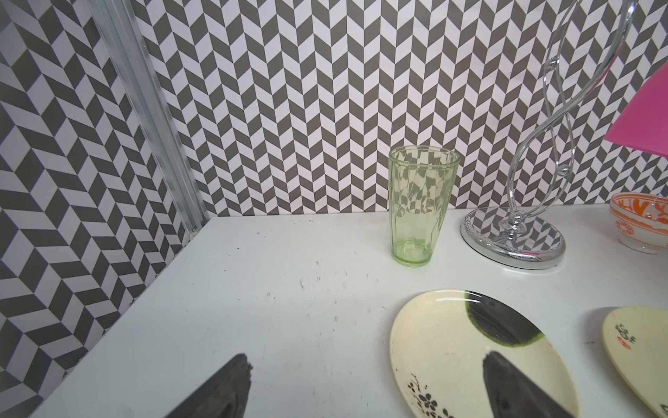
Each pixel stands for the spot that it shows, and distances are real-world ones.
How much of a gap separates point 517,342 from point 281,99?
17.60 inches

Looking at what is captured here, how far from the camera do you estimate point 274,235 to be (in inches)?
16.37

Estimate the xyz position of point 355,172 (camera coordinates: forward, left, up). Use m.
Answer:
(0.466, -0.045, 0.065)

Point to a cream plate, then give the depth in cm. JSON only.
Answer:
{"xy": [445, 349], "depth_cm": 21.6}

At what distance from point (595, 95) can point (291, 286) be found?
0.593 m

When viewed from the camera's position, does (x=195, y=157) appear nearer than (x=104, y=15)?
No

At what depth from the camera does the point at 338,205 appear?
19.54 inches

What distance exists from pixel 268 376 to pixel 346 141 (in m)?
0.357

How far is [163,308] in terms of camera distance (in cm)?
29.8

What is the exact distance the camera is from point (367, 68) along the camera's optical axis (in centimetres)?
39.3

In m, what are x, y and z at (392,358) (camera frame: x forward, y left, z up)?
(0.203, -0.054, -0.128)

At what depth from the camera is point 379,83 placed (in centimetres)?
40.1

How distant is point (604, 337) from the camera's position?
0.197 meters

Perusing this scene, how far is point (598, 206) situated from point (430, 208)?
0.454 metres

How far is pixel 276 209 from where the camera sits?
509 mm

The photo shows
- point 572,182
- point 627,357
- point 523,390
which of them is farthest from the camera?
point 572,182

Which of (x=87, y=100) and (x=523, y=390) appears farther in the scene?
(x=87, y=100)

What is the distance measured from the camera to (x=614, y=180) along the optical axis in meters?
0.438
